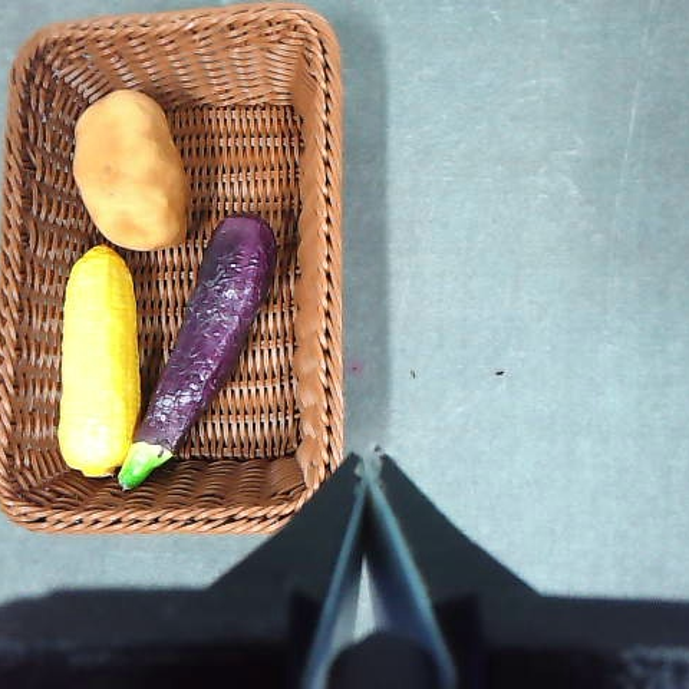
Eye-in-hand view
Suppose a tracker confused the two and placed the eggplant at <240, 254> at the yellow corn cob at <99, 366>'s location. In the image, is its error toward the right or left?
left
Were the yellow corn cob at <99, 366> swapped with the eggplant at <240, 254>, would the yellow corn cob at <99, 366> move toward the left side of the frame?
no
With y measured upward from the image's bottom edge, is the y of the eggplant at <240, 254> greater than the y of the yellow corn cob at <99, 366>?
yes
